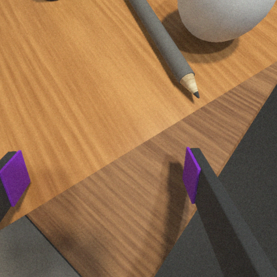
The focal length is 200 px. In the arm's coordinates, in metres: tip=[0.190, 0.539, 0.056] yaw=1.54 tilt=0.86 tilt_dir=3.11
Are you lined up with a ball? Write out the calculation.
Ball: at (226, 1)
Where the gripper would land if lowered straight down: (107, 169)
Offset right in the picture: about 0.075 m
Offset up in the picture: about 0.090 m
Picture right, in the arm's axes = (cos(yaw), sin(yaw)) = (cos(1.54), sin(1.54)) = (0.031, 1.000)
Picture up, in the arm's axes = (-sin(yaw), cos(yaw)) = (-1.000, 0.031)
Move = offset right * picture right + offset up * picture up = 0.075 * (0.031, 1.000) + 0.090 * (-1.000, 0.031) = (-0.088, 0.078) m
New position = tip + move = (0.190, 0.539) + (-0.088, 0.078) = (0.102, 0.617) m
Distance to move = sqrt((-0.088)^2 + 0.078^2) = 0.118 m
Lined up (within 0.02 m)? 0.118 >= 0.02, so no
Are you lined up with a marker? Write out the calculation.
Marker: at (161, 38)
Where the gripper would land if lowered straight down: (107, 169)
Offset right in the picture: about 0.042 m
Offset up in the picture: about 0.099 m
Picture right, in the arm's axes = (cos(yaw), sin(yaw)) = (cos(1.54), sin(1.54)) = (0.031, 1.000)
Picture up, in the arm's axes = (-sin(yaw), cos(yaw)) = (-1.000, 0.031)
Move = offset right * picture right + offset up * picture up = 0.042 * (0.031, 1.000) + 0.099 * (-1.000, 0.031) = (-0.098, 0.045) m
New position = tip + move = (0.190, 0.539) + (-0.098, 0.045) = (0.092, 0.584) m
Distance to move = sqrt((-0.098)^2 + 0.045^2) = 0.108 m
Lined up (within 0.02 m)? 0.108 >= 0.02, so no
